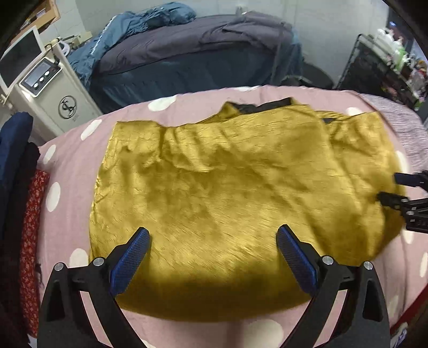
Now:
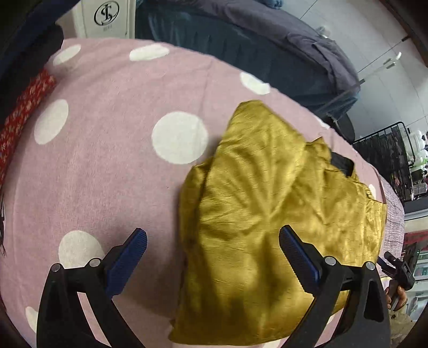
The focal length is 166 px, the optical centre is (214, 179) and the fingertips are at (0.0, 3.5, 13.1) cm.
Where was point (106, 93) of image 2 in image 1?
[75, 166]
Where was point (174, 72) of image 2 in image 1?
[105, 133]
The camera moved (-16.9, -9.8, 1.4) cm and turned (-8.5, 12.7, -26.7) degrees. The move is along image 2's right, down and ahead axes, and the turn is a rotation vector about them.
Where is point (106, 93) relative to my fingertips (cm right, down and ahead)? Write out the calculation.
In image 1: (75, 166)
Lens distortion: too large to triangulate
Depth by eye ≈ 18.2 cm
Right of the camera ≈ -16.1 cm
Down from the camera ≈ -12.8 cm
From the fingertips = (right, down, depth) - fingertips = (-16.1, -12.8, 18.2) - (0.0, 3.5, 13.1) = (-16.1, -16.3, 5.1) cm
Between the fingers? no
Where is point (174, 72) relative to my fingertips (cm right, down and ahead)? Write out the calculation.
In image 1: (105, 133)
Lens distortion: too large to triangulate
Depth by eye ≈ 22.5 cm
Right of the camera ≈ -6.7 cm
Down from the camera ≈ -17.8 cm
From the fingertips = (right, down, depth) - fingertips = (-6.7, -17.8, 22.5) - (0.0, 3.5, 13.1) = (-6.7, -21.3, 9.4) cm
Between the fingers? no
